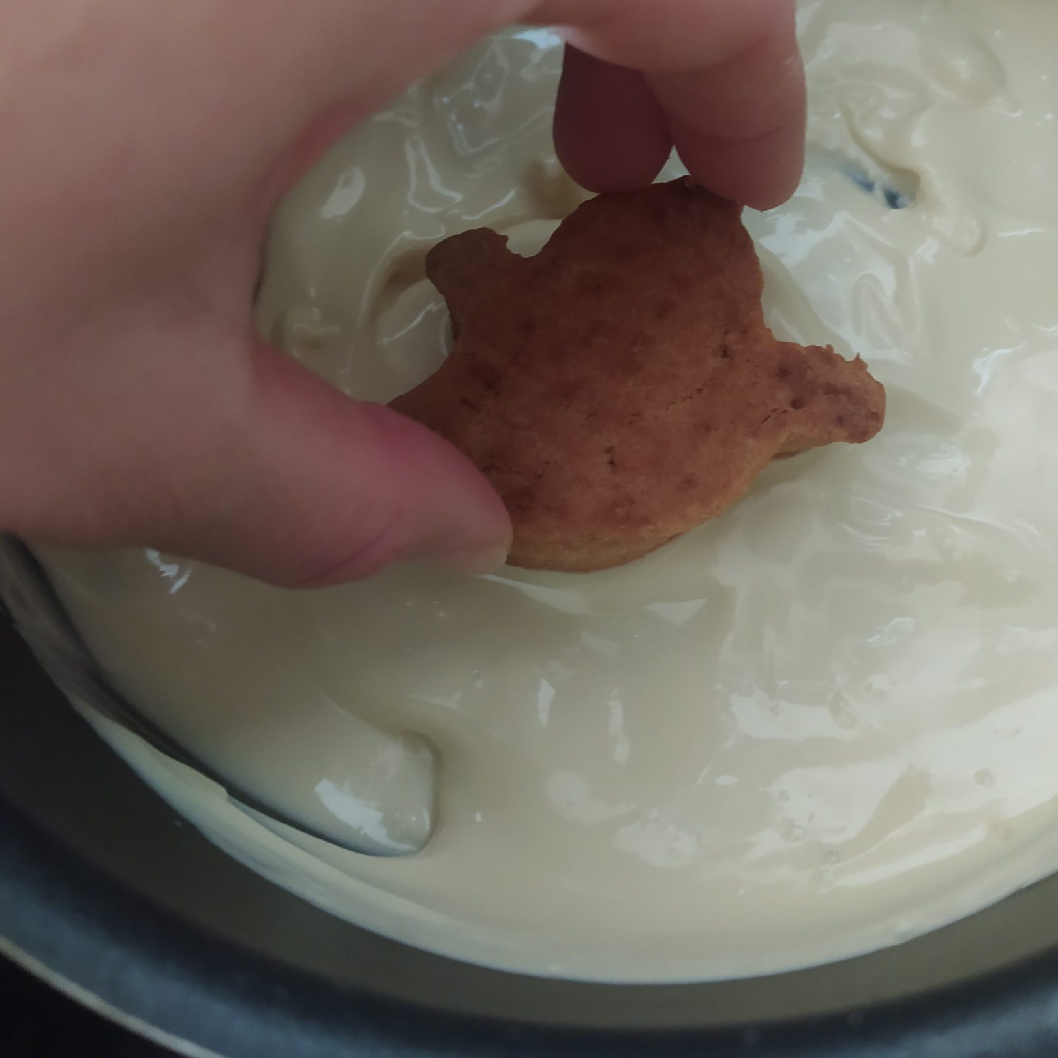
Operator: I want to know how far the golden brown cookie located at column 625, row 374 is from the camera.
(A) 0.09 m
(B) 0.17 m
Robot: B
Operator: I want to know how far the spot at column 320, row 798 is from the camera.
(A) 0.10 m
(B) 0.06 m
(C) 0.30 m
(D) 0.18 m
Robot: D
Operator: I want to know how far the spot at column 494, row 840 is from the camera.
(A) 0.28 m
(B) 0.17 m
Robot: B
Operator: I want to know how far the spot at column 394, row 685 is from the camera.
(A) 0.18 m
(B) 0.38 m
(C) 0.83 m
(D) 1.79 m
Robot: A
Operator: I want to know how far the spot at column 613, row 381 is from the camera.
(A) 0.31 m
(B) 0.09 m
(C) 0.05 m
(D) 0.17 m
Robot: D
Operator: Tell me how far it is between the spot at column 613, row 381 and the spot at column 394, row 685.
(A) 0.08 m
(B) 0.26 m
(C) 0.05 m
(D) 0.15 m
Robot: C
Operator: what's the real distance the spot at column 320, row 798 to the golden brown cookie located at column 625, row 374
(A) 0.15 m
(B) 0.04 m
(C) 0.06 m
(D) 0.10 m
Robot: C
